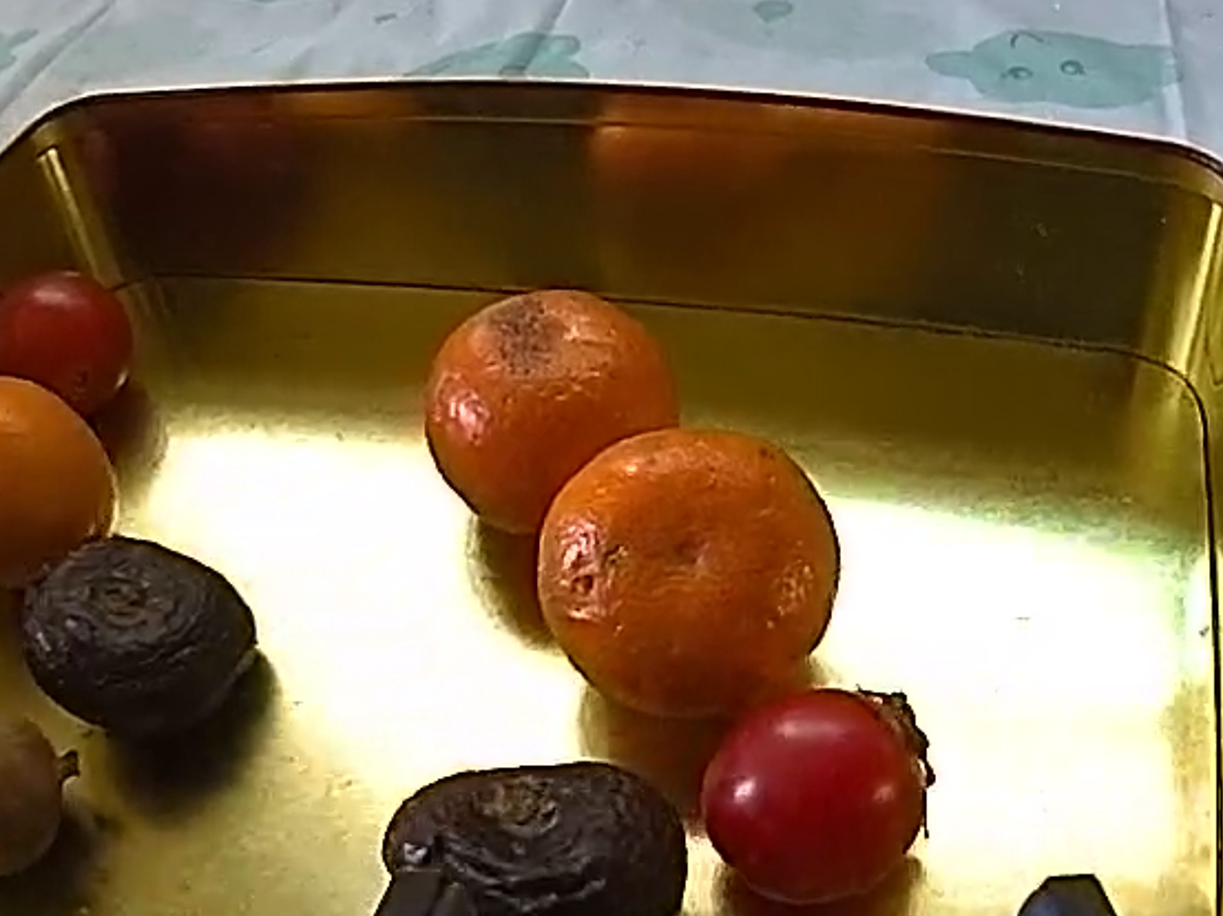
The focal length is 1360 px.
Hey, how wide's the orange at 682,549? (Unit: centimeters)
roughly 4.2 centimeters
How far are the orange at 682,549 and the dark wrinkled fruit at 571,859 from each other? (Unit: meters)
They're about 0.046 meters apart.
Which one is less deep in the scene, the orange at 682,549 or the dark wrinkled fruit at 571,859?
That would be the dark wrinkled fruit.
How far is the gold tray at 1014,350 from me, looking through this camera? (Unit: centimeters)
Close to 25.4 centimeters.
